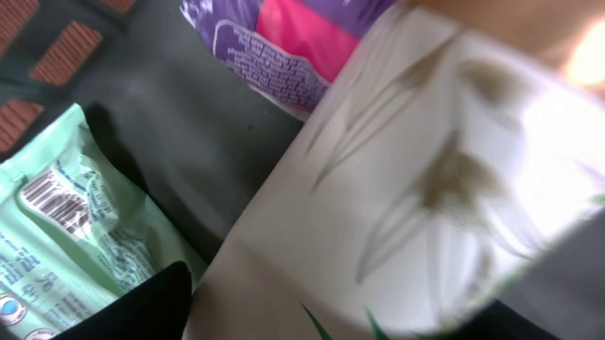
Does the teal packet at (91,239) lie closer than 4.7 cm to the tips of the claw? No
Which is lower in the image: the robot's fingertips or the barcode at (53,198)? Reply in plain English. The robot's fingertips are lower in the image.
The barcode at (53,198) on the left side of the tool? Yes
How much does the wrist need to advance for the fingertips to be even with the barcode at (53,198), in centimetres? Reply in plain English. 2.5 cm in the pointing direction.
